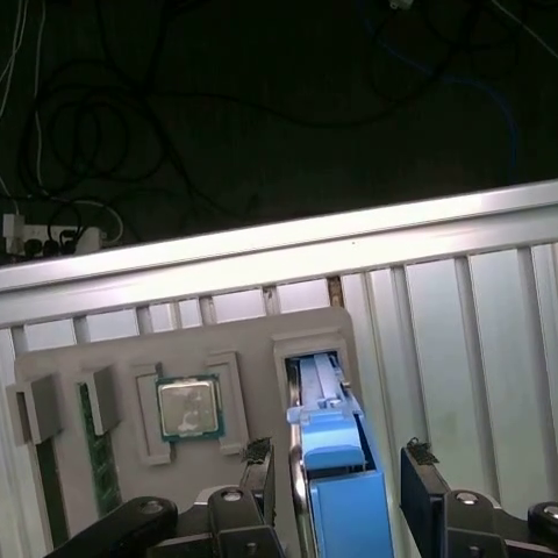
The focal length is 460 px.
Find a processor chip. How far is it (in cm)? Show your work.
Location: (187, 400)
Edges: (159, 410), (219, 404)
Apparent size = sqrt((219 - 159)^2 + (410 - 404)^2) = 60 px
Real size: about 3.5 cm
Depth = focal length * real size / apparent size = 460 * 3.5 / 60 = 26.8 cm
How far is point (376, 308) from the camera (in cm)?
28.5
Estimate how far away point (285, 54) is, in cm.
108.1
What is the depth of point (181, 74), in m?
1.08
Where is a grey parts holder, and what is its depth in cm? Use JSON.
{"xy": [242, 353], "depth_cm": 27.6}
